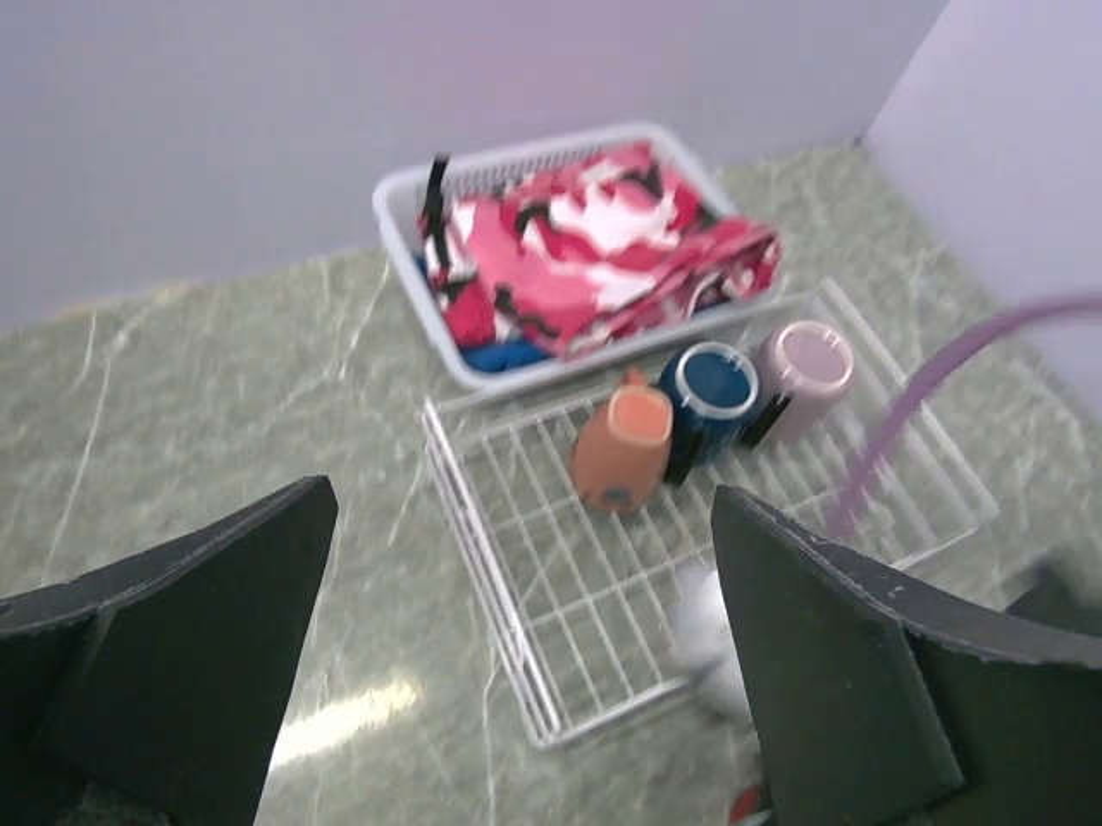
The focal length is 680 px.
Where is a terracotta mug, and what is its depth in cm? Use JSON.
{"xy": [622, 448], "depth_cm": 51.6}
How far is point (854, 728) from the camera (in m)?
0.080
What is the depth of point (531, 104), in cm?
69.1
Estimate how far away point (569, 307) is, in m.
0.609
